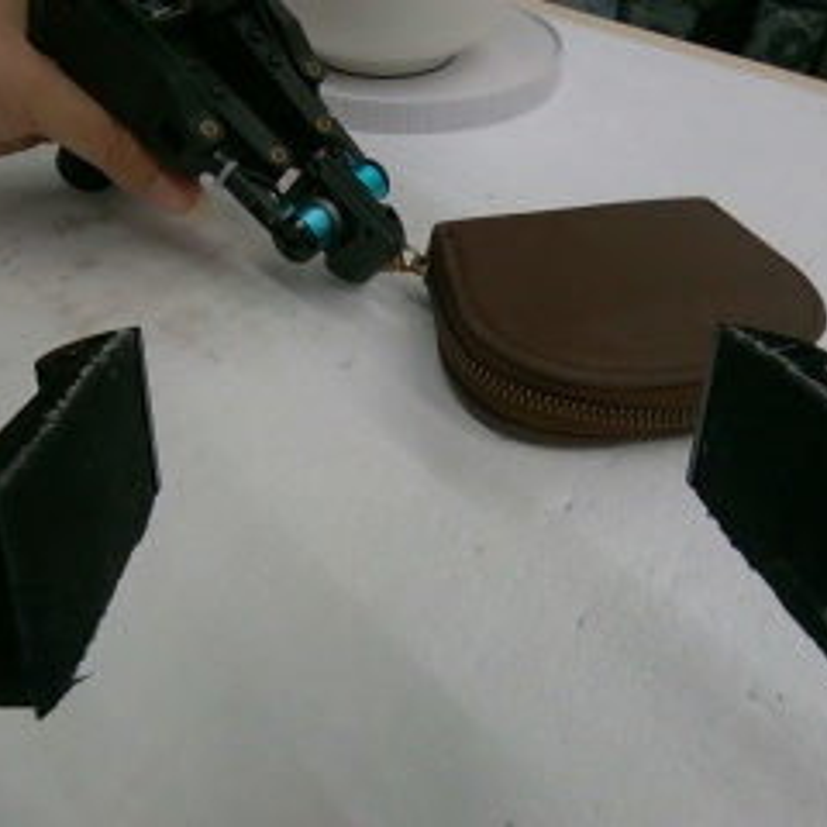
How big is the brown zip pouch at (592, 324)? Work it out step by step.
Real span ≈ 10.6 cm
Opposite edges: (440, 340), (820, 301)
Span in pixels = √((820 − 440)² + (340 − 301)²) = 382 px
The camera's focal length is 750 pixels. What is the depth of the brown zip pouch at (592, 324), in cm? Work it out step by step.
Depth = focal length × real span ÷ span in pixels = 750 × 10.6 ÷ 382 = 20.8 cm
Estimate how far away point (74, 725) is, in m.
0.154
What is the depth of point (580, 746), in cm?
15.0
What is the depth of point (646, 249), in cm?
22.5
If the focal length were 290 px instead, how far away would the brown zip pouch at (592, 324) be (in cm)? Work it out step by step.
Depth = focal length × real span ÷ span in pixels = 290 × 10.6 ÷ 382 = 8.0 cm
